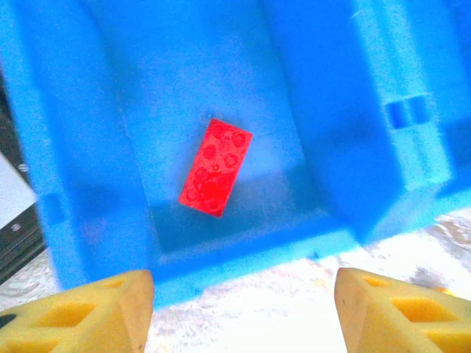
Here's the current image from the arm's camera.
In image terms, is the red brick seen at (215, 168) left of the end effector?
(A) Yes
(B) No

(A)

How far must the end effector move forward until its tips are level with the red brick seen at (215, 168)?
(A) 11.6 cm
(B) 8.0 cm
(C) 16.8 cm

(A)

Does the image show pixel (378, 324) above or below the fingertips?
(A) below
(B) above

(A)

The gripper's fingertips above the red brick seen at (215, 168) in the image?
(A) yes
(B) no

(B)

